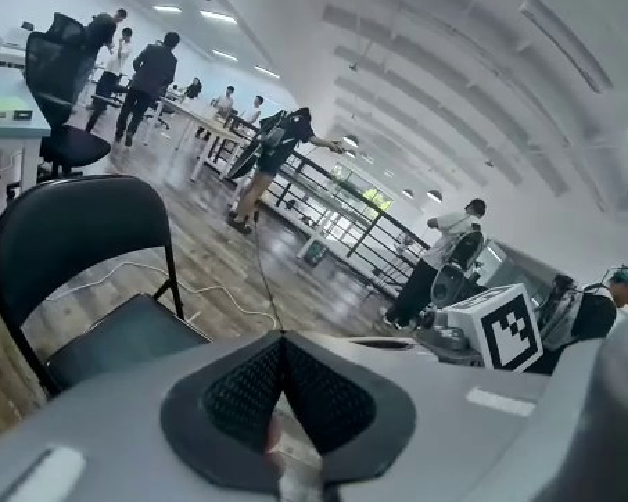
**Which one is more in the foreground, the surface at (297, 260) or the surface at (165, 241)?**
The surface at (165, 241)

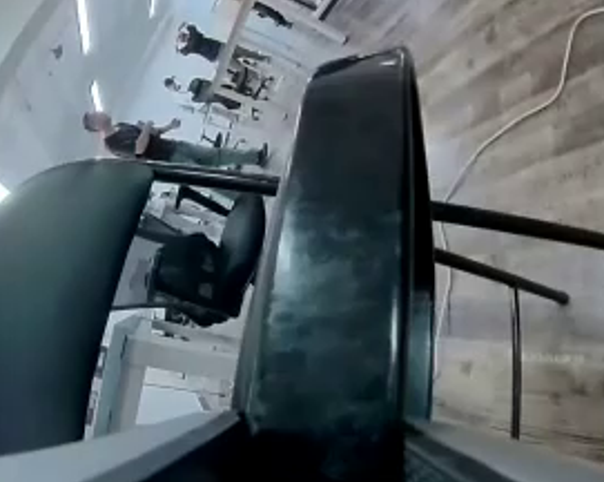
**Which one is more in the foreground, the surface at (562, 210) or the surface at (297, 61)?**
The surface at (562, 210)

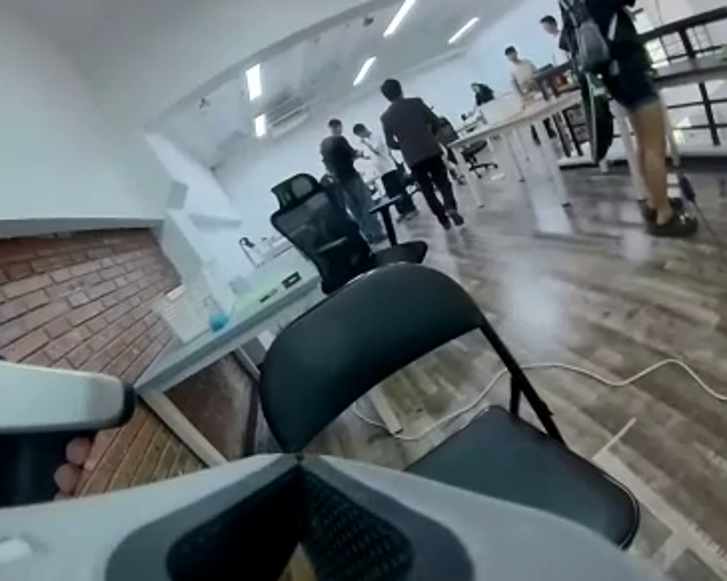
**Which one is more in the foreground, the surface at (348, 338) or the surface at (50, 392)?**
The surface at (50, 392)

